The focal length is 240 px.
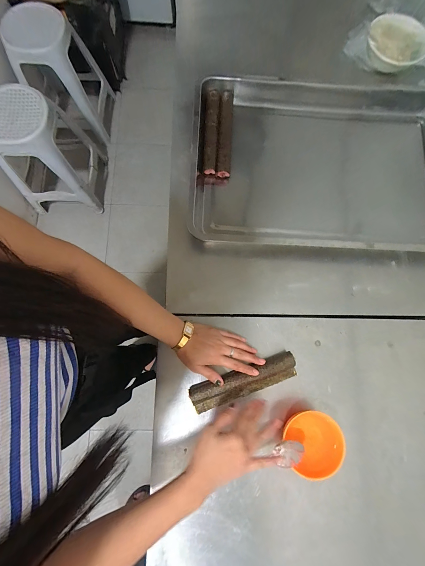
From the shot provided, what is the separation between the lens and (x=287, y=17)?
3.682ft

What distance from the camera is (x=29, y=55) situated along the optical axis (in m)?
0.994

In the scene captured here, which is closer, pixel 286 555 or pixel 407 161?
pixel 286 555

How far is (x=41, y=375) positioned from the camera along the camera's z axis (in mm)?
179

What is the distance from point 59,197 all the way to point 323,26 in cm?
145.3

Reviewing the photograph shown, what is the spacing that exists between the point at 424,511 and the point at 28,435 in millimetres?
655

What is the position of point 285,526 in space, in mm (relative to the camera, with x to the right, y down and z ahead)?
(131, 438, 414)

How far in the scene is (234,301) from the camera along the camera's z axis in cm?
49.1

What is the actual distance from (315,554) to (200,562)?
203mm

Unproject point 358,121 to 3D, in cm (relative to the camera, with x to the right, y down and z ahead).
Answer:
(35.9, -39.4, 60.8)

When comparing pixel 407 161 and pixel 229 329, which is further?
pixel 407 161

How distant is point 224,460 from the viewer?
1.072ft

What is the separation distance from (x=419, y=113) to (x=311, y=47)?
1021 mm

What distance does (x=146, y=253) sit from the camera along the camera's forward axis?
131.2cm

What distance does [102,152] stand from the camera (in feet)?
4.370

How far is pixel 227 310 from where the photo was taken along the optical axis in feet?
1.587

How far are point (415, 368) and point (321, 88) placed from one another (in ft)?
2.118

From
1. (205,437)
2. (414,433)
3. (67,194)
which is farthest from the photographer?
(67,194)

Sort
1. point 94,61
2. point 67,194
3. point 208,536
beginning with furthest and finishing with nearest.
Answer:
point 94,61 → point 67,194 → point 208,536

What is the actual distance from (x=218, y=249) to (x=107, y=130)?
4.273 feet

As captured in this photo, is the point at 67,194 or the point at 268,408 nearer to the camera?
the point at 268,408

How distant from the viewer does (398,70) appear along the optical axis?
58.5 centimetres

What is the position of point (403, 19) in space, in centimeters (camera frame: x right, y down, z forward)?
(41.9, -57.7, 55.3)
